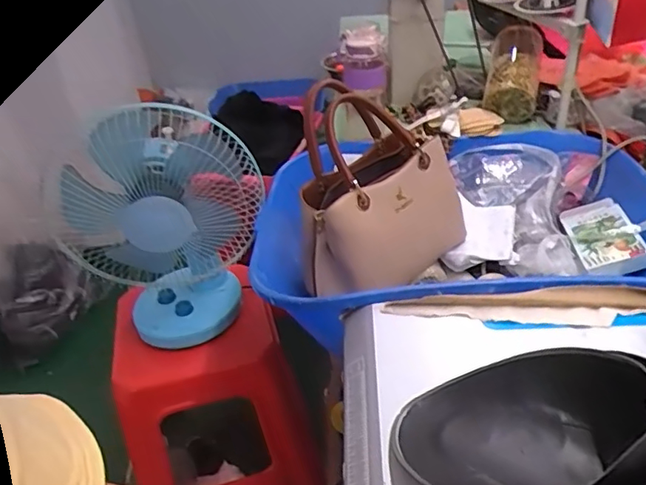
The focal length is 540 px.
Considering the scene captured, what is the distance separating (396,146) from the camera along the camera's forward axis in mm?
806

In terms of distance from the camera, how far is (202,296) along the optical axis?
109.4 cm

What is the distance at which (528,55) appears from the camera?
3.471 feet

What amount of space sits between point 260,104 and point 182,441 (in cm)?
89.6

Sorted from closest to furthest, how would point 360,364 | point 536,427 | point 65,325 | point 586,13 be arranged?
1. point 536,427
2. point 360,364
3. point 586,13
4. point 65,325

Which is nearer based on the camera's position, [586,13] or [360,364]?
[360,364]

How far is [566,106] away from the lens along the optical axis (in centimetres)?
101.9

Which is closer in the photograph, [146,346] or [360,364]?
[360,364]

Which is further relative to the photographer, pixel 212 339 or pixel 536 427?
pixel 212 339

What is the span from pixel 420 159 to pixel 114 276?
0.535 meters

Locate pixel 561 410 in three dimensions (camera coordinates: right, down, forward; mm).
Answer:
(209, 147, 475)

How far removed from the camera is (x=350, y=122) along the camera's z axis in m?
1.164

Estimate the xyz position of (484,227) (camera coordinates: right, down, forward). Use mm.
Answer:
(270, -25, 906)

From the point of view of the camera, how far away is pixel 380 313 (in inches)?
25.25

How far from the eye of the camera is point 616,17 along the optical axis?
0.853 meters

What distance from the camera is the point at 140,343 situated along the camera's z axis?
1017 mm

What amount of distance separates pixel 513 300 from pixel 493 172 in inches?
16.34

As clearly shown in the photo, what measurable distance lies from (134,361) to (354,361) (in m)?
0.556

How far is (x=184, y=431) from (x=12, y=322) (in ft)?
2.122

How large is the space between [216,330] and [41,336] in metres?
0.906

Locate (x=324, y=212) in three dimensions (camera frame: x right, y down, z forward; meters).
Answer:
(0.001, -0.040, 0.733)

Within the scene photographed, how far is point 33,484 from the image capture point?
30.6cm

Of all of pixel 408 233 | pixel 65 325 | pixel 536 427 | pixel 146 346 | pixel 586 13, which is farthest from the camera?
pixel 65 325
